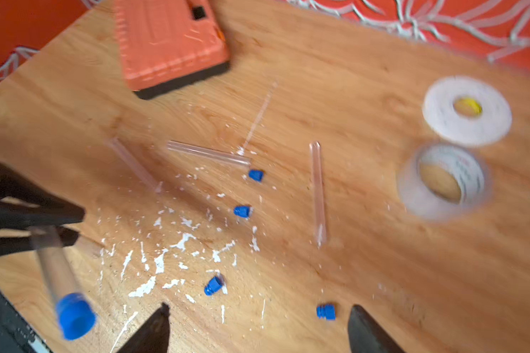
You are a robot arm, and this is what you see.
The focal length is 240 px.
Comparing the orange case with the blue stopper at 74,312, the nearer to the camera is the blue stopper.
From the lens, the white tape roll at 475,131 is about 36.7 cm away.
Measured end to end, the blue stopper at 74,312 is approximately 2.5 cm.
